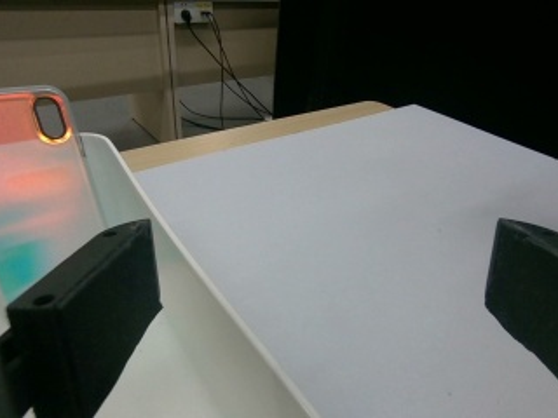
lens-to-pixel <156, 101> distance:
5.3 feet
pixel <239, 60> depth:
5.7 feet
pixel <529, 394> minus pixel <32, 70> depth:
-3.6 feet
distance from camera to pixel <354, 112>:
2.1 feet
